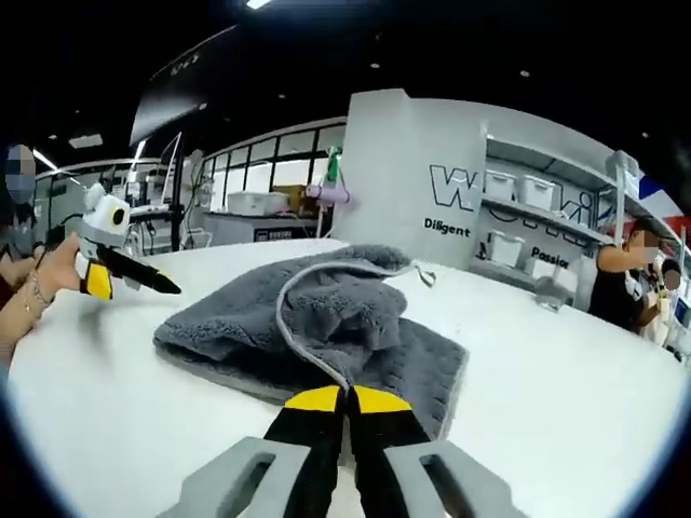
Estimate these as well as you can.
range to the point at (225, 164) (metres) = 4.71
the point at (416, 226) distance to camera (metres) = 2.46
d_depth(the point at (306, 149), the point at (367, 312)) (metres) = 3.37
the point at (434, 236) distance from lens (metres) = 2.38
